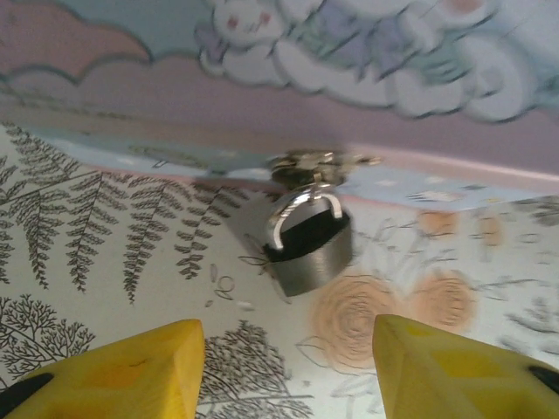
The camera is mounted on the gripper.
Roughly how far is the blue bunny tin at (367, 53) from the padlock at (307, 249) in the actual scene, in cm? Just about 6.1 cm.
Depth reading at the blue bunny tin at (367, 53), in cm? Its depth is about 7.1 cm.
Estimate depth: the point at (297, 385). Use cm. Maybe 13.3 cm.
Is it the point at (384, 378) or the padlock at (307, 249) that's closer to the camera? The point at (384, 378) is in front.
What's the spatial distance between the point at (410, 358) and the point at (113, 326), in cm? Around 10.6 cm.
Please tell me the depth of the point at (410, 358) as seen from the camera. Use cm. I'd say 6.8 cm.
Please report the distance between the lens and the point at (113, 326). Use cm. Looks like 12.4 cm.
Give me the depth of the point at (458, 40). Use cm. Around 7.5 cm.
